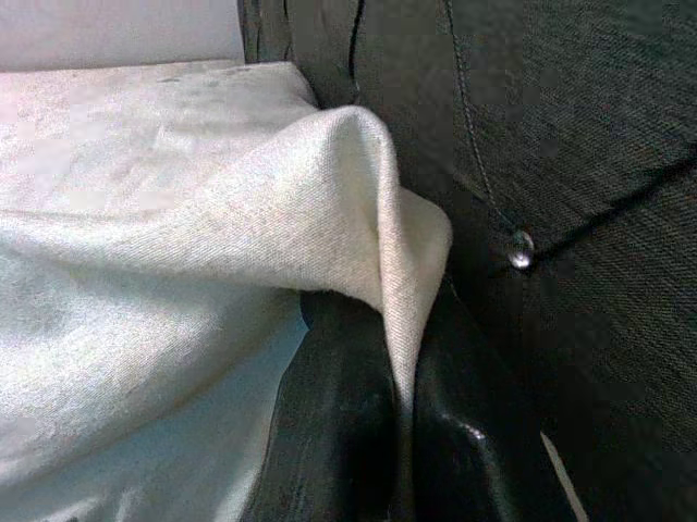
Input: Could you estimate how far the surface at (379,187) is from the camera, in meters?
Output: 0.069
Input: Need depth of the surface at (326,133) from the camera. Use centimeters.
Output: 6.7
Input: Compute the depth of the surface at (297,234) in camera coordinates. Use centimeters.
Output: 6.6
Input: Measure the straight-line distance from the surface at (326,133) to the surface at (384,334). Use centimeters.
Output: 3.1
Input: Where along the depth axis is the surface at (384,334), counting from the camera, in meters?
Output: 0.066
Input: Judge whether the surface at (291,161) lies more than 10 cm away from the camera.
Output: no
